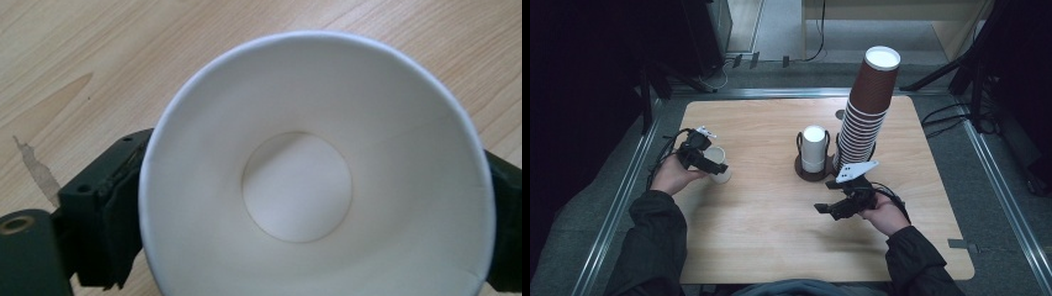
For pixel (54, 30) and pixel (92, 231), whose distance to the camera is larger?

pixel (54, 30)

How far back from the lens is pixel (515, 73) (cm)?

about 16.4 cm

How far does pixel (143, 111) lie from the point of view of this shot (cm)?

about 16.3 cm

